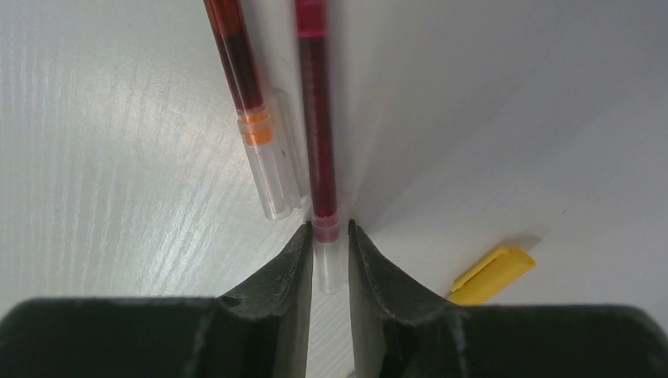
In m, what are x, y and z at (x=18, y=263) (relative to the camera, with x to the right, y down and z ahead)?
(-0.154, 0.036, 0.172)

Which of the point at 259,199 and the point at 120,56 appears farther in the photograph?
the point at 259,199

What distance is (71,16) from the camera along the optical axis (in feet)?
0.357

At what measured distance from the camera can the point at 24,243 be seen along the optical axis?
0.539ft

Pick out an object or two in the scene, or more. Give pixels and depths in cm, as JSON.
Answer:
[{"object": "red pen", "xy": [234, 50], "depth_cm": 10.5}, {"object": "yellow cap", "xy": [491, 273], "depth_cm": 15.7}, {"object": "magenta pen", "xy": [316, 116], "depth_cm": 11.8}]

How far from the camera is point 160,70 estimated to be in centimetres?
11.7

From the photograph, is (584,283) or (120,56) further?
(584,283)

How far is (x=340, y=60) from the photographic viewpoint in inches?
4.48

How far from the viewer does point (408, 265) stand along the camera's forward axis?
0.163 m

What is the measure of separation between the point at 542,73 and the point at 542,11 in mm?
19

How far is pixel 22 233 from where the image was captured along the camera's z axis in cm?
16.0

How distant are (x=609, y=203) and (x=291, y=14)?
14.1 cm

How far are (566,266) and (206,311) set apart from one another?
0.576ft

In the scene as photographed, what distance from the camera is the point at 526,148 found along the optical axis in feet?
0.423

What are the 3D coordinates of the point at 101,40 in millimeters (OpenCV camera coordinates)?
(-74, -47, 112)

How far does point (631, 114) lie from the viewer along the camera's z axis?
0.121 metres

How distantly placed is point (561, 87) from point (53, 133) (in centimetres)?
18.0

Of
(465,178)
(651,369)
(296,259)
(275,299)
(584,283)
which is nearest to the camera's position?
(651,369)
